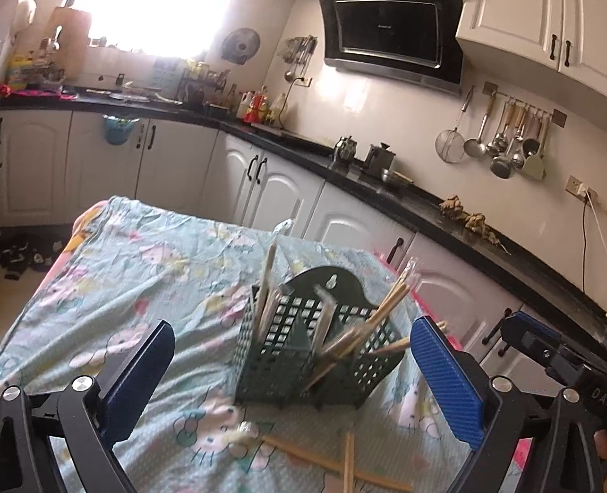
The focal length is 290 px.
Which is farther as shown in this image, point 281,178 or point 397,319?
point 281,178

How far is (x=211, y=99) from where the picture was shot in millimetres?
1723

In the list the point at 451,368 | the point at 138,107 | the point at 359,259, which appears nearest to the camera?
the point at 451,368

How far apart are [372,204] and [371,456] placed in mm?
753

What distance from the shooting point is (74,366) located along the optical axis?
0.746 ft

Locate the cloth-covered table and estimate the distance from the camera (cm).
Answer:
(138, 303), 35.7 cm

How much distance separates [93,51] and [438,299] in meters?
2.17

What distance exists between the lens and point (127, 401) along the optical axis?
0.07 m

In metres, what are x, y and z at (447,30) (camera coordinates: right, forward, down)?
(0.659, 0.911, -0.955)

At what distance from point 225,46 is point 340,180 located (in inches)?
60.62

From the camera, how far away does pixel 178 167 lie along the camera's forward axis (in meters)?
1.45

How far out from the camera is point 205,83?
1.68 m

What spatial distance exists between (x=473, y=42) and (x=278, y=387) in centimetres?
129.0

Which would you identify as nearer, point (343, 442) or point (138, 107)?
point (343, 442)

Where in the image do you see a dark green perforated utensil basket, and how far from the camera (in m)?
(317, 346), 0.263 m

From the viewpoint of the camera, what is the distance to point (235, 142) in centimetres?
140.3

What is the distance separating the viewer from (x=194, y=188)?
1593 mm

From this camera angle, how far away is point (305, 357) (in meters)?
0.27

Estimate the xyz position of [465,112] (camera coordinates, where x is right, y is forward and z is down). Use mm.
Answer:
(780, 1124, -630)
